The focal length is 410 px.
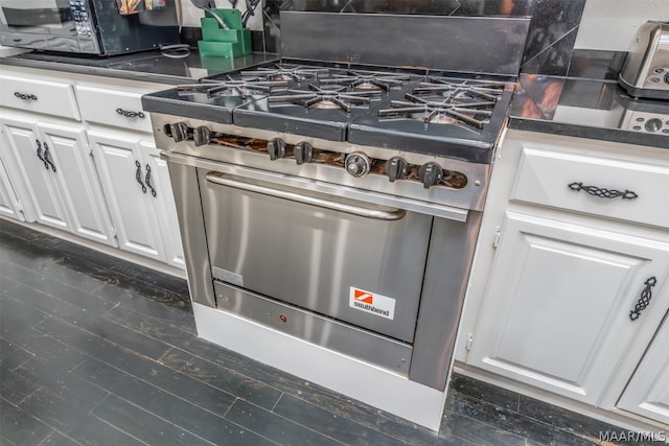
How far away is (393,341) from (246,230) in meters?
0.52

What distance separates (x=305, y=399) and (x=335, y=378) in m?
0.12

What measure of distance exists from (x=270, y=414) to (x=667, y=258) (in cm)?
113

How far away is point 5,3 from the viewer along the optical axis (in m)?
1.62

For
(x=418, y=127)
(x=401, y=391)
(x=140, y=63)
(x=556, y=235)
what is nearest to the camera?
(x=418, y=127)

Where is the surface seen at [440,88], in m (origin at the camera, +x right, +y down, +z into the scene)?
(0.30, -0.38, 1.15)

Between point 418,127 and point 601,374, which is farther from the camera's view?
point 601,374

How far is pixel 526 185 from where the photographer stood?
1.00m

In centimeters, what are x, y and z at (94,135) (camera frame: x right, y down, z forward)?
(-93, -34, 157)

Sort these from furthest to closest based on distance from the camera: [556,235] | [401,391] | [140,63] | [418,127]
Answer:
[140,63], [401,391], [556,235], [418,127]

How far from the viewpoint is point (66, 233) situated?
2.07 meters

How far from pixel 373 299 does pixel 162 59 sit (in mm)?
1286

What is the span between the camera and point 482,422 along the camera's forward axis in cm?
124

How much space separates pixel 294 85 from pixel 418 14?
53cm

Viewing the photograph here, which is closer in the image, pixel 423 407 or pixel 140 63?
pixel 423 407

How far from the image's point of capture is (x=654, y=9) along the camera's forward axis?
1191 millimetres

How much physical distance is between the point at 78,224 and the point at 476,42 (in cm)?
185

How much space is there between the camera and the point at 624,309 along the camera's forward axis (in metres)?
1.01

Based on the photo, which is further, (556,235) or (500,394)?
(500,394)

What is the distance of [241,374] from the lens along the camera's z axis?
54.7 inches

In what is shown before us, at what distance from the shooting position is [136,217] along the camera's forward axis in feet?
5.54

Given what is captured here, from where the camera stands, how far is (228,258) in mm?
1273

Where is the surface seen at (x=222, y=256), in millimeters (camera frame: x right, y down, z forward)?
(-355, 106, 1283)
